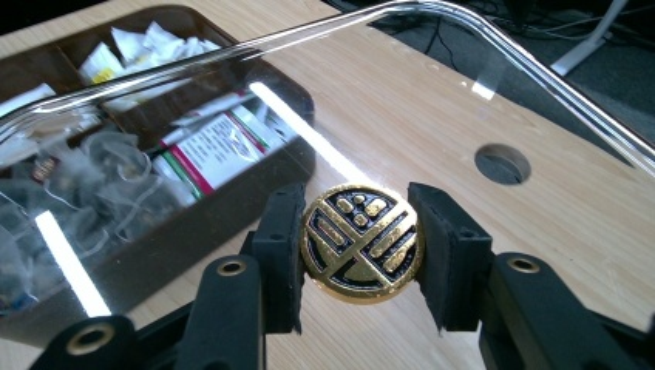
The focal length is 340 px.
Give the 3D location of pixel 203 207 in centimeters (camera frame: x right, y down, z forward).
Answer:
(-7.8, 1.4, 21.3)

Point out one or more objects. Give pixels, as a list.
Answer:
- clear lid (431,93)

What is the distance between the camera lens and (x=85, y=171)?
8.96 inches

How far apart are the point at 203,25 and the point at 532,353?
37.8 cm

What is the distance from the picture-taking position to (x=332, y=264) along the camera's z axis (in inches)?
2.77

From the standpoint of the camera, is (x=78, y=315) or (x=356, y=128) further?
(x=356, y=128)

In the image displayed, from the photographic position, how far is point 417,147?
1.046 feet

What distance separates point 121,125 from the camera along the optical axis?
0.264m

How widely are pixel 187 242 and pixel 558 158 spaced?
12.93 inches

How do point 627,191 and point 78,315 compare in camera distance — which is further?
point 627,191

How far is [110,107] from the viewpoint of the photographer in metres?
0.277

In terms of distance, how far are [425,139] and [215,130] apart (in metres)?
0.193

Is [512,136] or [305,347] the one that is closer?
[305,347]

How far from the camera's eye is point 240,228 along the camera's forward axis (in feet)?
0.849

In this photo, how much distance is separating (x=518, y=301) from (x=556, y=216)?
0.271m

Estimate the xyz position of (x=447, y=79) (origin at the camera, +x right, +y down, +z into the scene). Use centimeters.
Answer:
(13.7, -12.0, 38.0)

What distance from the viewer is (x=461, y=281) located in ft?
0.227

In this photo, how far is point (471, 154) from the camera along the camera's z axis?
1.029ft
